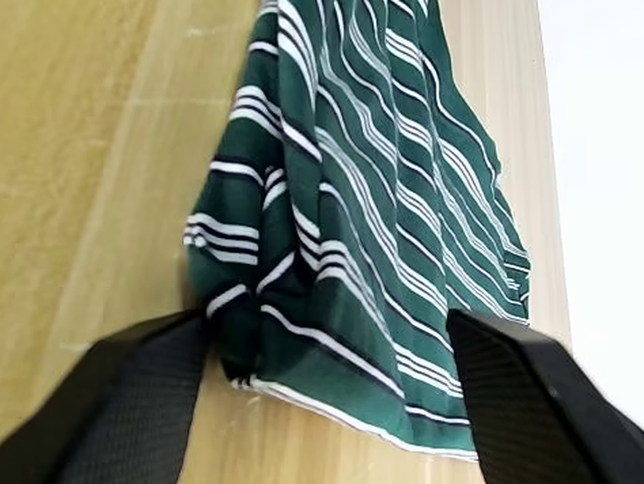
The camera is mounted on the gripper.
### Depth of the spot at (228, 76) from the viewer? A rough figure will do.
135 mm, roughly.

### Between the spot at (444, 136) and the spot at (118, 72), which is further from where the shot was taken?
It's the spot at (444, 136).

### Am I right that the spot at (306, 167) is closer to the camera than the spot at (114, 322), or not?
no

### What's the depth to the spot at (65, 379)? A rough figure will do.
Around 60 mm.

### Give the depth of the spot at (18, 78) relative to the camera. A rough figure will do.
It's about 93 mm away.

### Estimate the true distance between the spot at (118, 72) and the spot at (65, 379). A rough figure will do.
~80 mm

